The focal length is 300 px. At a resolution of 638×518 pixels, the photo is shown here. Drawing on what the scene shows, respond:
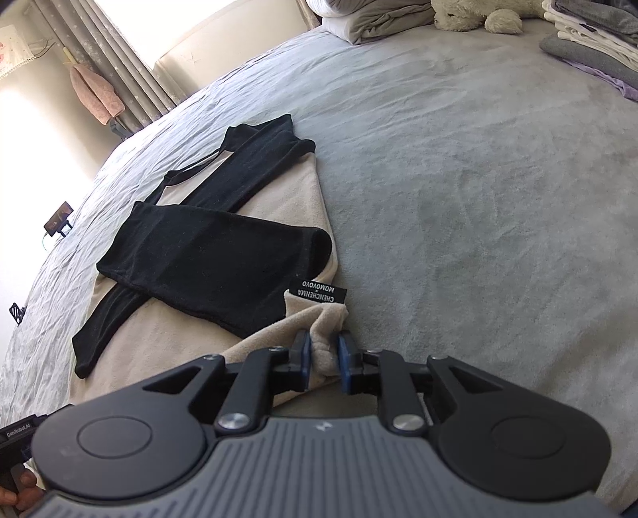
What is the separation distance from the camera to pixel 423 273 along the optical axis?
164 millimetres

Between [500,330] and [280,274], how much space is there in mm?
141

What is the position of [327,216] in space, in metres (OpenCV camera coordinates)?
(0.005, -0.037, 0.229)

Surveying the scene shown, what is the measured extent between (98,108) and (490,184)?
2.859 meters

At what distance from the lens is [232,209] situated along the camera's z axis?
287 millimetres

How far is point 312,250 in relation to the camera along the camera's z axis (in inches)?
7.54

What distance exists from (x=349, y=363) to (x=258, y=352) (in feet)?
0.099

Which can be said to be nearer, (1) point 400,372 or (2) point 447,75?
(1) point 400,372

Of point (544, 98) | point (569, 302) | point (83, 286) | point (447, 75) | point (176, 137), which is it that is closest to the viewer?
point (569, 302)

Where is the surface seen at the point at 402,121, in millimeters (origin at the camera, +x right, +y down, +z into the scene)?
(85, -150, 278)

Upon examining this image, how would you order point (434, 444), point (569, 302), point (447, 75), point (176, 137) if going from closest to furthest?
1. point (434, 444)
2. point (569, 302)
3. point (447, 75)
4. point (176, 137)

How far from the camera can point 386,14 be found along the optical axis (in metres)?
0.507

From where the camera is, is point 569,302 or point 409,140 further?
point 409,140

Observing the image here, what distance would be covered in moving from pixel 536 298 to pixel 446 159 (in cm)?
13.6

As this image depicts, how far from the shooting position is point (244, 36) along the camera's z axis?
1.863 meters

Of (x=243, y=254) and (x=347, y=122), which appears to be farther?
(x=347, y=122)

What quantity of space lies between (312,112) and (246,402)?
40.8cm

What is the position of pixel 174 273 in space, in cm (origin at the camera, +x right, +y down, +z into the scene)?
(-14.4, 0.9, 26.5)

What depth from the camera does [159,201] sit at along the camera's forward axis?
0.435 metres

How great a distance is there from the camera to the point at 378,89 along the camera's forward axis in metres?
0.352

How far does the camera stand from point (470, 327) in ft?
0.439

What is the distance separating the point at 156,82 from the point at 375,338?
9.121 ft

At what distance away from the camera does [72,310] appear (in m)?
0.395
